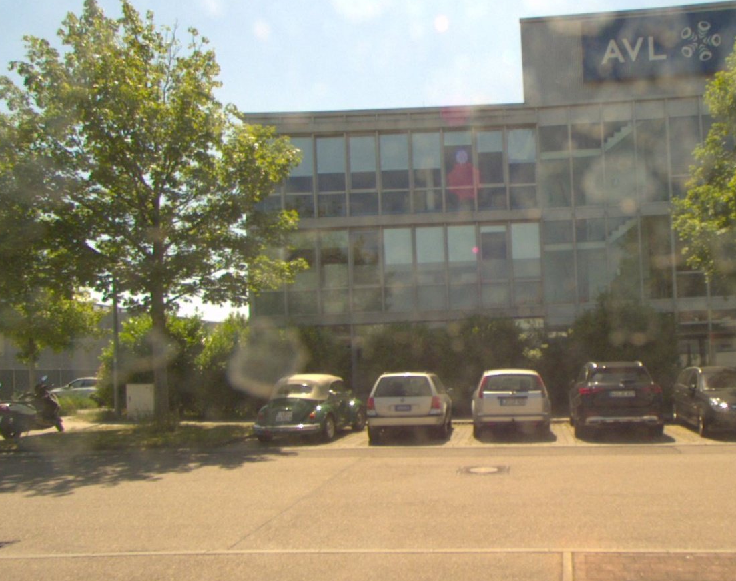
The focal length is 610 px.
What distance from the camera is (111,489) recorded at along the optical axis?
9.63 meters

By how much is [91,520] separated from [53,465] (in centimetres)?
533

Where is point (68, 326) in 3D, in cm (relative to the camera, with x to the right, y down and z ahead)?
(-1017, 144, 2414)

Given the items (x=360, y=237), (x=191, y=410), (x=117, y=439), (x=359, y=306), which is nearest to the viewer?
(x=117, y=439)

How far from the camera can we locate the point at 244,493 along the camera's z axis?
8.80 metres

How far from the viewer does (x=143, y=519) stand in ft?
24.9

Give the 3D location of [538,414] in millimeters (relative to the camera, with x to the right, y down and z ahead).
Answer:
(3594, 2571, 12149)

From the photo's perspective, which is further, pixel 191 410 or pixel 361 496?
pixel 191 410

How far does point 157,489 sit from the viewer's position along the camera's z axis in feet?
31.2

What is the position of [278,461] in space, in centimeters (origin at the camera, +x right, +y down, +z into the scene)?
(-157, 320, 1160)

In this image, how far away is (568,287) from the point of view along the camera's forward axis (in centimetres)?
2507

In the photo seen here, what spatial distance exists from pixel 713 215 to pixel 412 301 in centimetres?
1166

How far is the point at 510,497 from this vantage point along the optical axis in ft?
24.7

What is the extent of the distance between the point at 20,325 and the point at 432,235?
14.2m

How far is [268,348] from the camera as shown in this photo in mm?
19681

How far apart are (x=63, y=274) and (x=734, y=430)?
1417cm

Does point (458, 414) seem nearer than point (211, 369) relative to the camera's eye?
Yes

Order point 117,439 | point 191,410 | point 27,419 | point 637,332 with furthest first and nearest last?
point 191,410 → point 637,332 → point 27,419 → point 117,439

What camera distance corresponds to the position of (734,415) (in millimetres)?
10454

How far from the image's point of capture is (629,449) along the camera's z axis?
10.9 metres

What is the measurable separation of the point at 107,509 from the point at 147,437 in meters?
6.98

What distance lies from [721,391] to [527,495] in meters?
9.26

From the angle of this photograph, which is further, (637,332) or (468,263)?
(468,263)
